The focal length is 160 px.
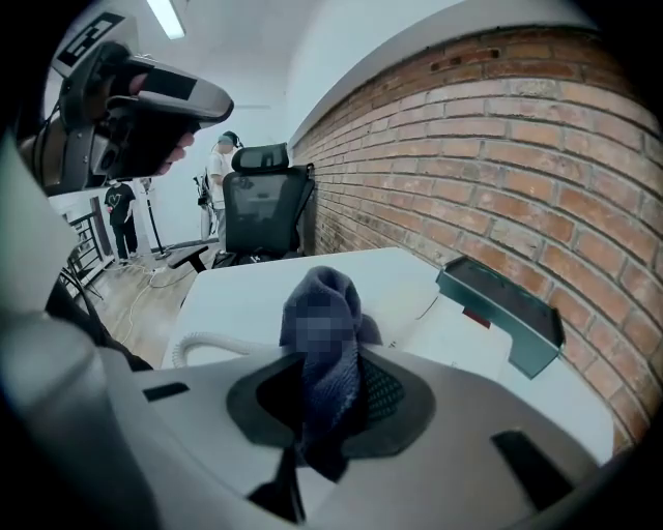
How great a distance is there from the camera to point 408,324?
0.156m

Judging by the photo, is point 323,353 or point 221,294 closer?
point 323,353

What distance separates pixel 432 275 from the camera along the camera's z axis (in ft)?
1.261

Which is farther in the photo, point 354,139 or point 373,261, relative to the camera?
point 354,139

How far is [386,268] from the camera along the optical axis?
397 mm

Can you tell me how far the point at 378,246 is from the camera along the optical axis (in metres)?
0.652

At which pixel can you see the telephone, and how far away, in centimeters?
(440, 321), 15.2 centimeters

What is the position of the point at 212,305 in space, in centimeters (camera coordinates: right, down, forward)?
(-21.0, 6.7, 22.2)

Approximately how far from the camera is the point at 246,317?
0.708ft

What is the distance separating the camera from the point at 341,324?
0.275 feet

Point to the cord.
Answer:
[197,340]

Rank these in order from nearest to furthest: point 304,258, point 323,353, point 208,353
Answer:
point 323,353, point 208,353, point 304,258

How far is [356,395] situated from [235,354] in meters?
0.166

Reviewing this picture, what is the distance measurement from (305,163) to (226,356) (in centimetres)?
186.0

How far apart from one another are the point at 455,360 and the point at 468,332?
0.040m

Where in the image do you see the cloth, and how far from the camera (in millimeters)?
(323, 332), 82 millimeters

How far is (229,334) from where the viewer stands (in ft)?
0.599

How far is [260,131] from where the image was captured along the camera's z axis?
187.8 cm

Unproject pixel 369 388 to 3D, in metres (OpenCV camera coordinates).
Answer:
(0.019, 0.069, 0.074)

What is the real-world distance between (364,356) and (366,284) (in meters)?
0.251
